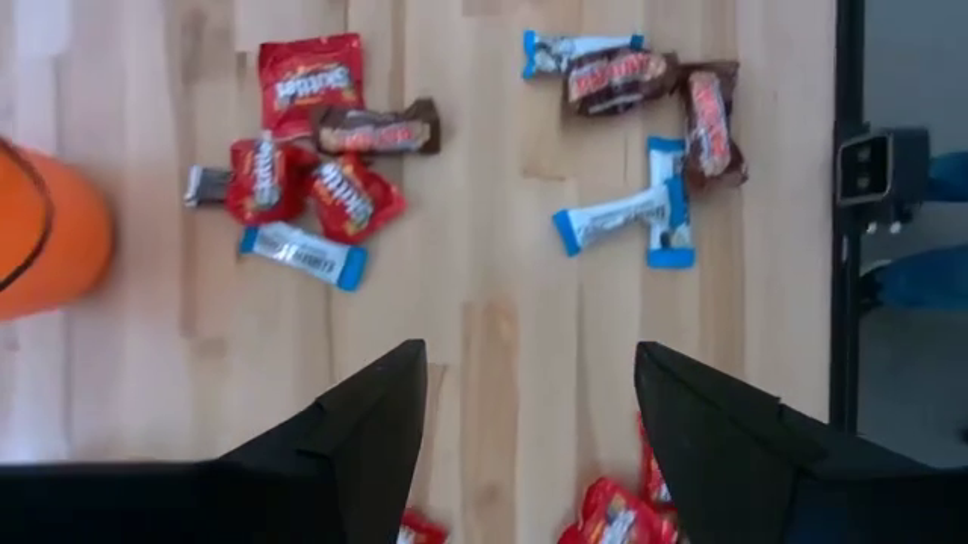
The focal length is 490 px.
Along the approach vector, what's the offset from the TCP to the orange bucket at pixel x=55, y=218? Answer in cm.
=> 20.0 centimeters
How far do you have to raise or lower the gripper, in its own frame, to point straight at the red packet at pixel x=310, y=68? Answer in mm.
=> Up: 77 millimeters
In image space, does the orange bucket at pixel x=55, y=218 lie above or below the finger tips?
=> Above
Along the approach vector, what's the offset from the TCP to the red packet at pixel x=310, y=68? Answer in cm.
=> 29.8 centimeters
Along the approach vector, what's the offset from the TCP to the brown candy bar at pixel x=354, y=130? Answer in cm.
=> 27.0 centimeters
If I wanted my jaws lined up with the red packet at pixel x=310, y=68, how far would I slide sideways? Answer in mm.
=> Left: 144 millimeters
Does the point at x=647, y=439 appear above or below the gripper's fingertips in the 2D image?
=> Below
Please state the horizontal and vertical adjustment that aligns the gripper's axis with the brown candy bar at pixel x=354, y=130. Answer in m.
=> Left: 0.107 meters and up: 0.034 meters
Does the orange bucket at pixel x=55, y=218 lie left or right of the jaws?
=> Left
